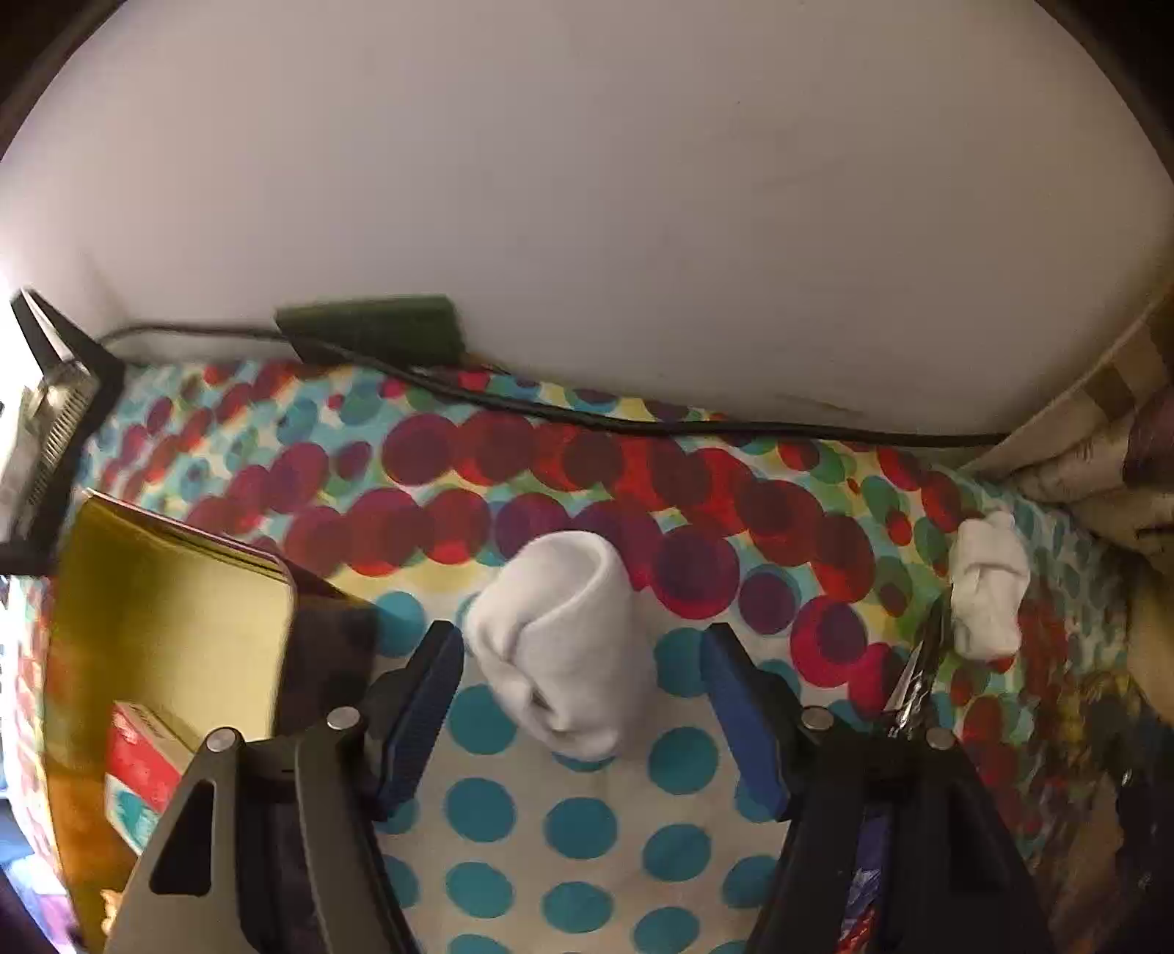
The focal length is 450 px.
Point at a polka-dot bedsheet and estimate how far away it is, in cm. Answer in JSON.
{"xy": [558, 830], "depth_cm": 12.0}
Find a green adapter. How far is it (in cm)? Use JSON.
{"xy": [375, 323], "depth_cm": 17.3}
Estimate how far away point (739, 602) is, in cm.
15.0
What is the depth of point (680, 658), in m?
0.143
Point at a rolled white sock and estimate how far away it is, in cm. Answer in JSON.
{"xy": [566, 639], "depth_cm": 9.9}
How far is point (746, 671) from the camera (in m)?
0.090
